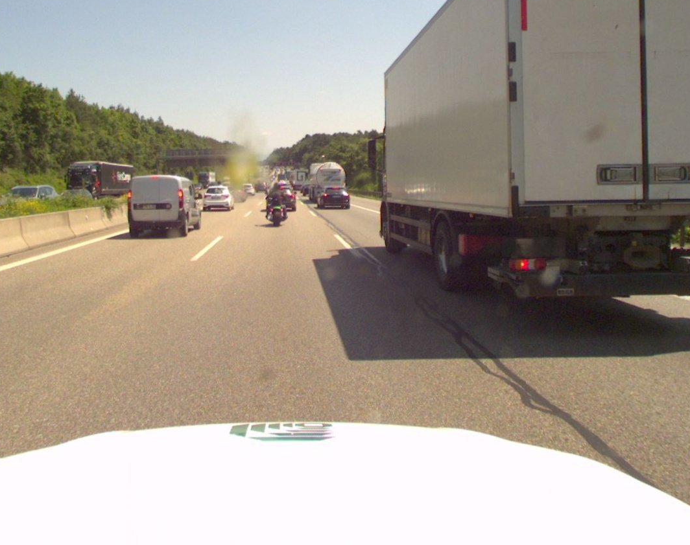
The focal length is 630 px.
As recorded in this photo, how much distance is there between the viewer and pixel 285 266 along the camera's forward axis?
38.8 feet

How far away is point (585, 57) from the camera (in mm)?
5867

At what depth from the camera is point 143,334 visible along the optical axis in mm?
6533

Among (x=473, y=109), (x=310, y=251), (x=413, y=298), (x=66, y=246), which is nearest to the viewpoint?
(x=473, y=109)

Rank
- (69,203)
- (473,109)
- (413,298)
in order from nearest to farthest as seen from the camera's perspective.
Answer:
1. (473,109)
2. (413,298)
3. (69,203)

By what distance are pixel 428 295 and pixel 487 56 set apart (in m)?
3.35

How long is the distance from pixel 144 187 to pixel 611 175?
14279 millimetres

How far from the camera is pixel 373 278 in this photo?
1041 cm

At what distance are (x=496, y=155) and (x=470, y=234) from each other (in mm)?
1997

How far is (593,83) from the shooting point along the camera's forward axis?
19.4 ft

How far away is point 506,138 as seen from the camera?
626 centimetres

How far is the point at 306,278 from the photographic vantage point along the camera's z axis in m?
10.2

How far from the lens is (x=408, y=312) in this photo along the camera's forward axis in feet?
25.0

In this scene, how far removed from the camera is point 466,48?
7428 mm

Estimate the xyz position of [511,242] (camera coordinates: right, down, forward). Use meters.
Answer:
(2.00, -0.39, 8.01)

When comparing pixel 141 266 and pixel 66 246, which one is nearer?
pixel 141 266

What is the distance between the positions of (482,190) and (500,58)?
1.50 metres

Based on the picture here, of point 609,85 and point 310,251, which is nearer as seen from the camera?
point 609,85

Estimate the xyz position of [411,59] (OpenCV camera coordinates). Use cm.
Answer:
(111, -358, 1054)

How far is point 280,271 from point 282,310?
3361mm

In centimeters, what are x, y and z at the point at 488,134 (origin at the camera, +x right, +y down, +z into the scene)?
(151, -147, 679)

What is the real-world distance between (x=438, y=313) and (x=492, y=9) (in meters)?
3.39
